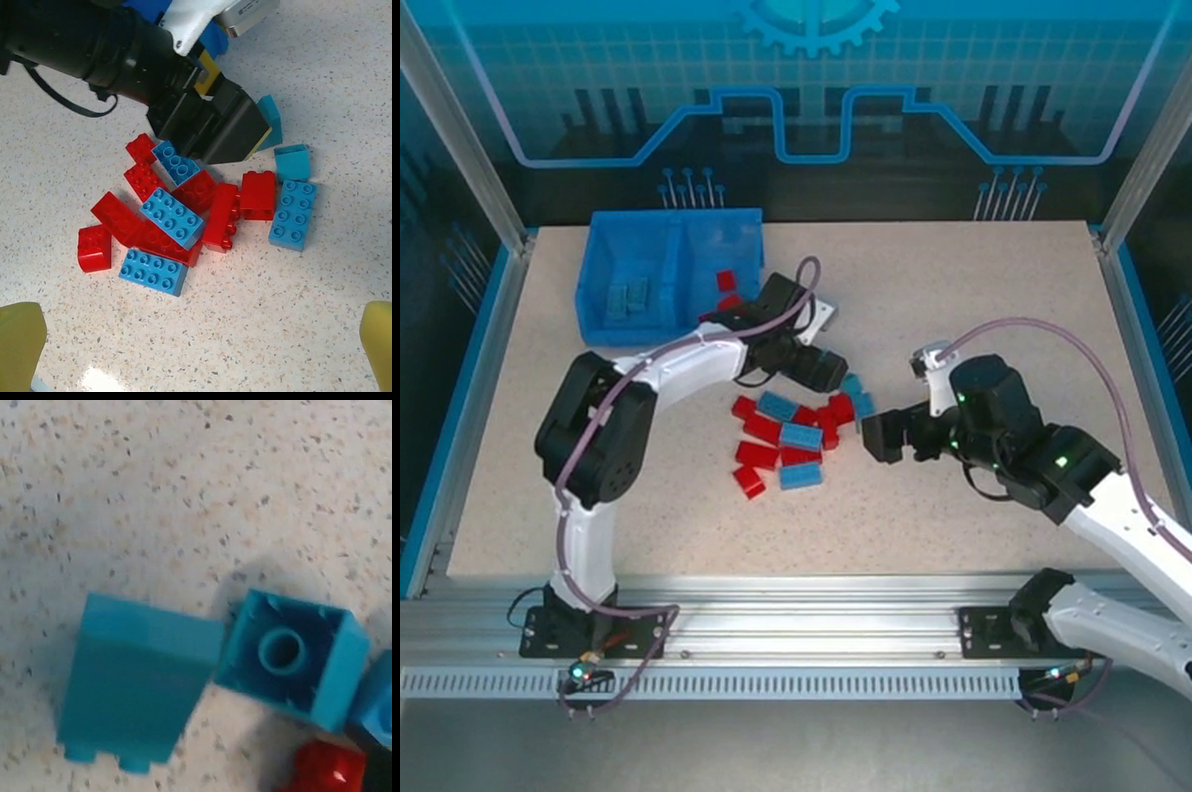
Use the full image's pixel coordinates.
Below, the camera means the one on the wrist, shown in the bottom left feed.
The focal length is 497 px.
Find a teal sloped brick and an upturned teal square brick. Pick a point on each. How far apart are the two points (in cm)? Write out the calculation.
Teal sloped brick: at (131, 680), depth ≈ 11.4 cm
Upturned teal square brick: at (294, 659), depth ≈ 14.2 cm
Difference in the image plane ≈ 4.6 cm
Depth difference = 14.2 − 11.4 = 2.8 cm
Total distance = √(difference in the image plane² + depth difference²) = √(4.6² + 2.8²) = 5.4 cm
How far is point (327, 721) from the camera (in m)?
0.138
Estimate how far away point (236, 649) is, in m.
0.150
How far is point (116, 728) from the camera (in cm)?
12.6
